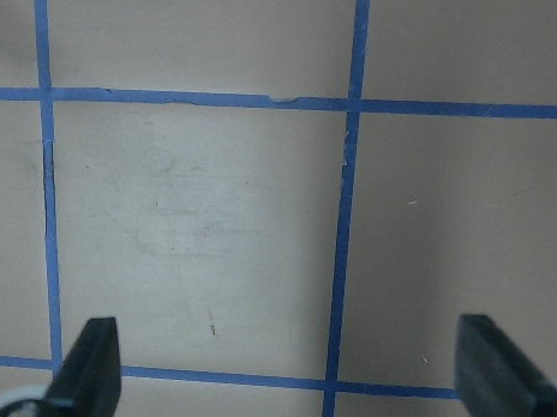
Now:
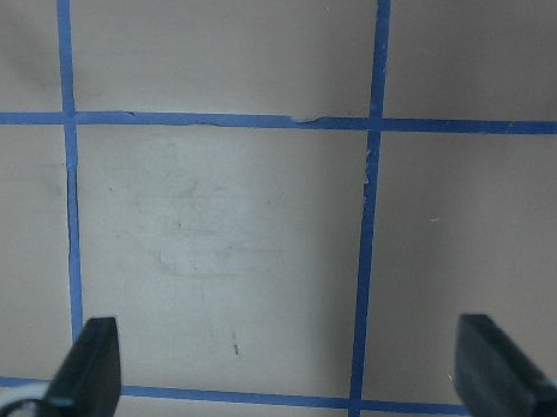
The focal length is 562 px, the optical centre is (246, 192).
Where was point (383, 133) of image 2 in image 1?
[362, 114]
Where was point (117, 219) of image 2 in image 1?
[93, 198]
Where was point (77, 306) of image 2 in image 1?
[54, 284]
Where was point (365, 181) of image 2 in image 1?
[344, 163]
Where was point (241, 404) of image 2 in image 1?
[218, 384]
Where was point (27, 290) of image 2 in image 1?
[3, 268]
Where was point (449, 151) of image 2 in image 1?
[429, 134]
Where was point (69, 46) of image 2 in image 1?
[45, 20]
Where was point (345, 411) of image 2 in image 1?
[320, 392]
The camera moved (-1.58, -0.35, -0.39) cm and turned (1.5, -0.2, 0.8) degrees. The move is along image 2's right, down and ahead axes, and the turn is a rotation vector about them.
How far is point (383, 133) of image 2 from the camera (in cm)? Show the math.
In image 1: (362, 114)
Lens distortion: small
Corrected for the turn = (362, 114) rotated by (-1.5, 0.2, -0.8) degrees = (363, 127)
Shift in x = 363 - 383 = -20 px
Pixels from centre = 363 - 246 = 117 px
Depth = (focal length * move right - pixels from centre * move ahead) / shift = (562 * (-1.58) - 117 * (-0.39)) / (-20) = (-887.96 - (-45.63)) / (-20) = -842.33 / (-20) = 42.1 cm
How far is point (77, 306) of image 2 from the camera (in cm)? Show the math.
In image 1: (54, 284)
Lens distortion: small
Corrected for the turn = (54, 284) rotated by (-1.5, 0.2, -0.8) degrees = (57, 302)
Shift in x = 57 - 77 = -20 px
Pixels from centre = 57 - 246 = -189 px
Depth = (focal length * move right - pixels from centre * move ahead) / shift = (562 * (-1.58) - (-189) * (-0.39)) / (-20) = (-887.96 - 73.71) / (-20) = -961.67 / (-20) = 48.1 cm
